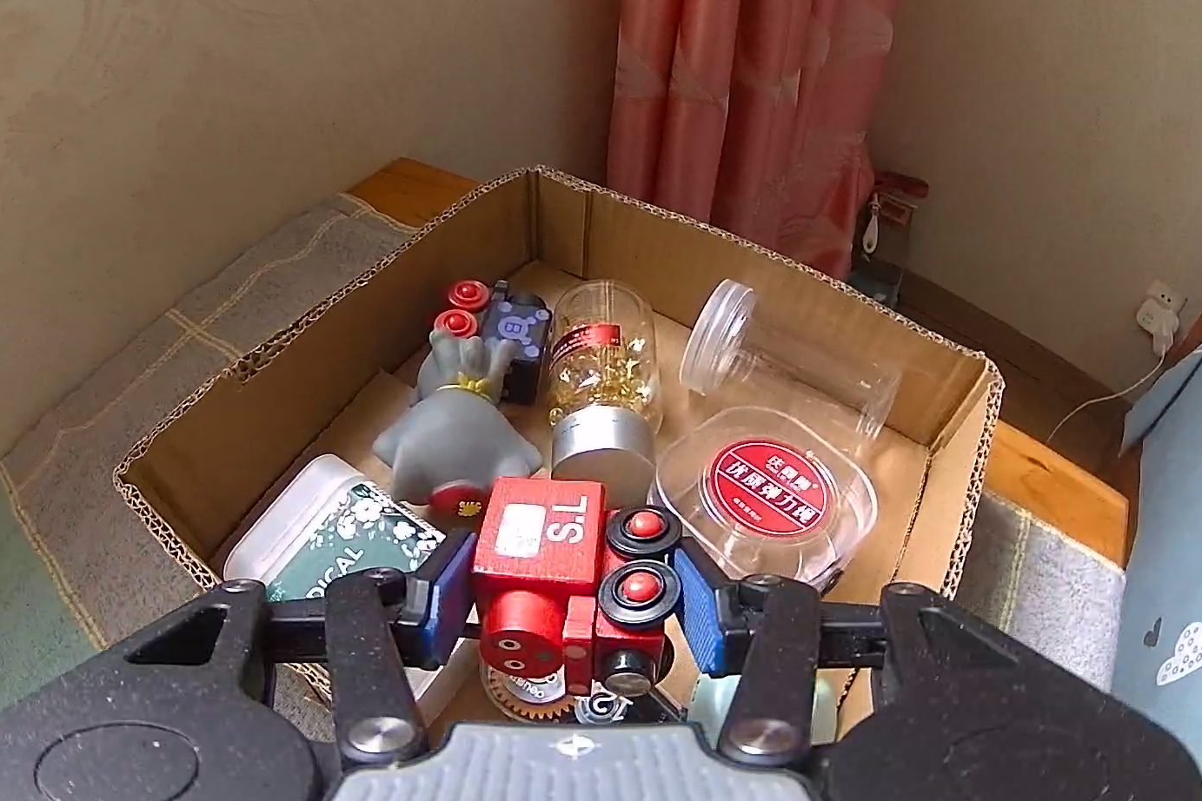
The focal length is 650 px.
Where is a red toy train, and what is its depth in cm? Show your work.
Location: (574, 584)
Edge pixels: (472, 570), (677, 603)
Apparent size = sqrt((677 - 472)^2 + (603 - 570)^2) = 208 px
Real size ≈ 4.1 cm
Depth = focal length * real size / apparent size = 650 * 4.1 / 208 = 12.8 cm
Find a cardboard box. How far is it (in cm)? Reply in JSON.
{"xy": [328, 380], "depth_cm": 26.7}
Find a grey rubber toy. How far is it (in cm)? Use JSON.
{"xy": [454, 443], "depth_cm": 22.3}
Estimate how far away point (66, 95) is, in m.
0.230
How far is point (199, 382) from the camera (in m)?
0.312
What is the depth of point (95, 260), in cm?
29.5
